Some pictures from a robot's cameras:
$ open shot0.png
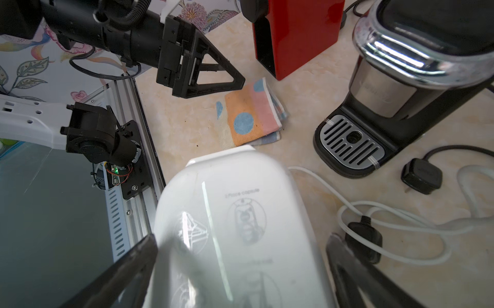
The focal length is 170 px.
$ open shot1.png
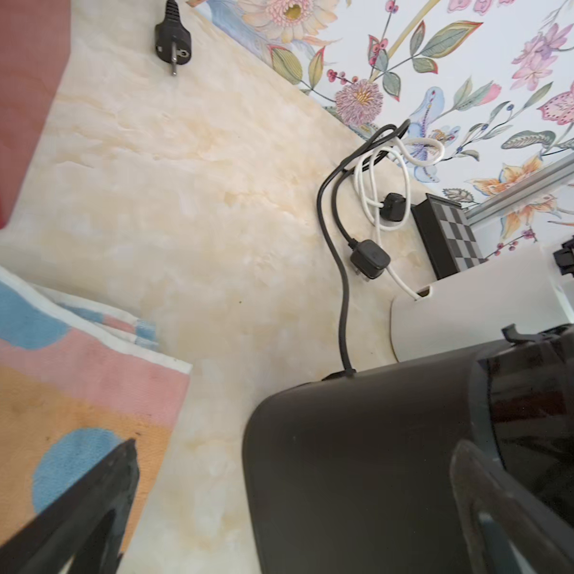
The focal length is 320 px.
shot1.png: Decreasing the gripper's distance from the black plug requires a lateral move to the left.
